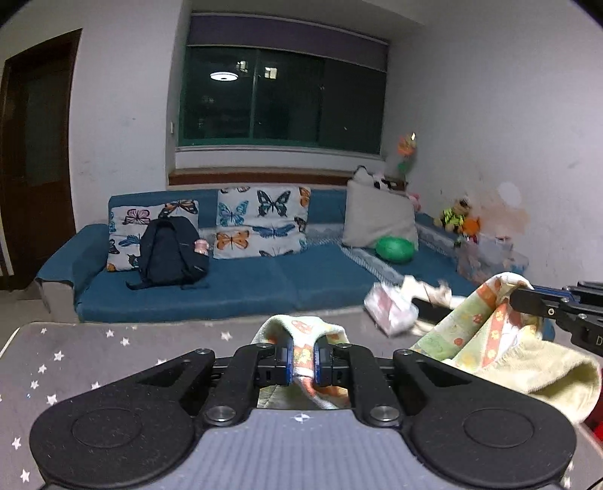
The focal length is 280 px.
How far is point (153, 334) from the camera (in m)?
0.513
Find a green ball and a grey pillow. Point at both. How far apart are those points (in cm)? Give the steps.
Green ball: pixel (394, 249), depth ≈ 153.8 cm
Grey pillow: pixel (378, 218), depth ≈ 167.4 cm
Gap in the image plane ≈ 20.5 cm
Depth gap = 167.4 − 153.8 = 13.6 cm
Total distance = √(gap in the image plane² + depth gap²) = √(20.5² + 13.6²) = 24.6 cm
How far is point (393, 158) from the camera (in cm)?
245.8
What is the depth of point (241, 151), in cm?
234.7
